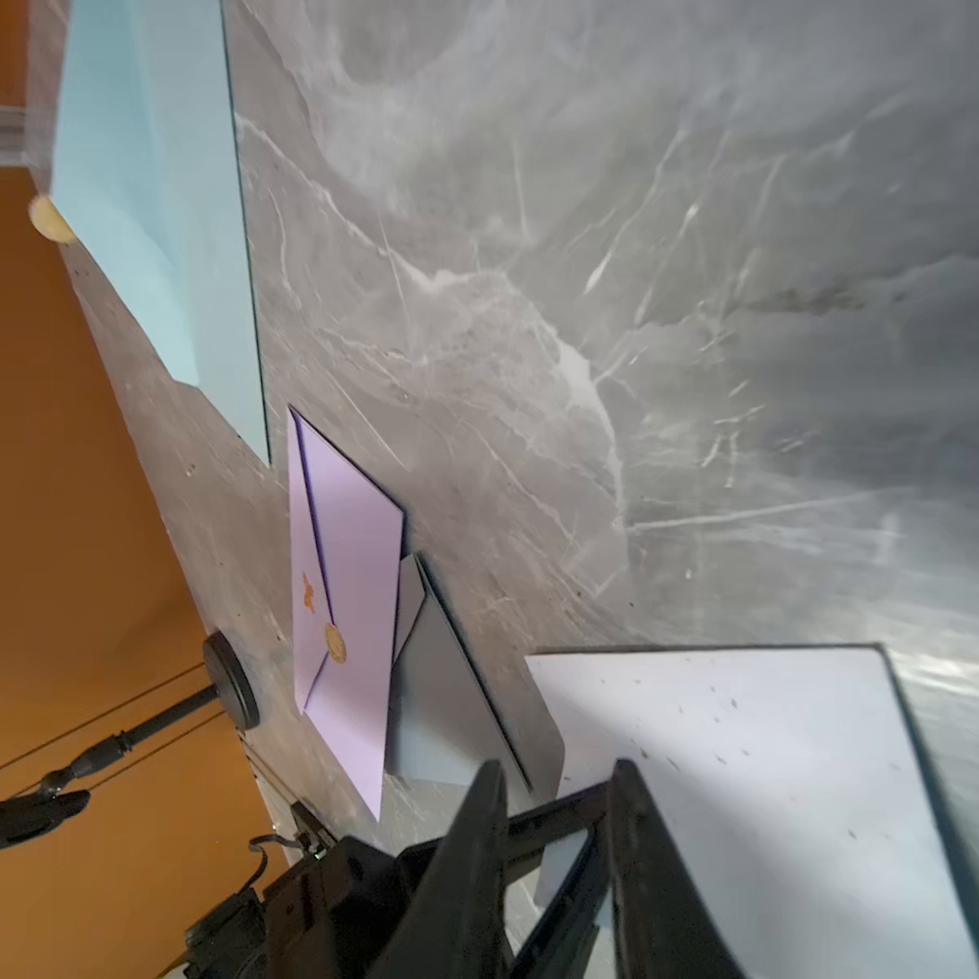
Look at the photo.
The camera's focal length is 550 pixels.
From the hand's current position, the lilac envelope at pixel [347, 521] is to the left.
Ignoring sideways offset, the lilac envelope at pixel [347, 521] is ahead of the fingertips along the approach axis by 18 cm.
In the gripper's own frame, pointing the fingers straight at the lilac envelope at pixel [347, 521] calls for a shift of 11 cm to the left and 6 cm down.
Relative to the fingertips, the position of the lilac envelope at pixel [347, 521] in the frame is higher.
